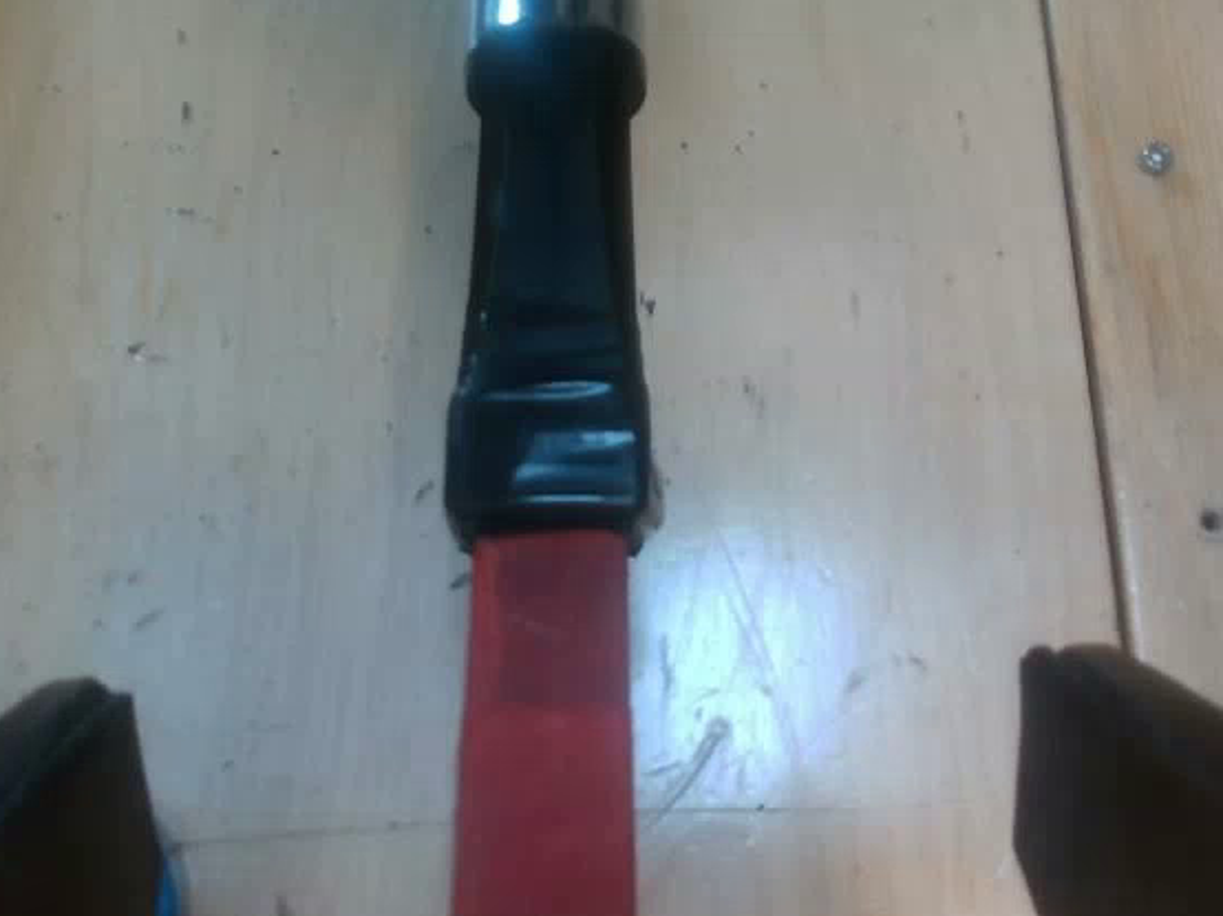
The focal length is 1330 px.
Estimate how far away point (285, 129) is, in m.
0.277
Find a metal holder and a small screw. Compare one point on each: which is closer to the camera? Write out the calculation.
Metal holder: at (550, 288), depth ≈ 16.8 cm
Small screw: at (1155, 157), depth ≈ 25.7 cm
Compare the depths: 16.8 < 25.7
Answer: metal holder
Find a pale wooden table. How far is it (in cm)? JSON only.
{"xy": [142, 332], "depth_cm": 26.8}
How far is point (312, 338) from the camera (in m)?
0.264
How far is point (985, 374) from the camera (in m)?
0.251
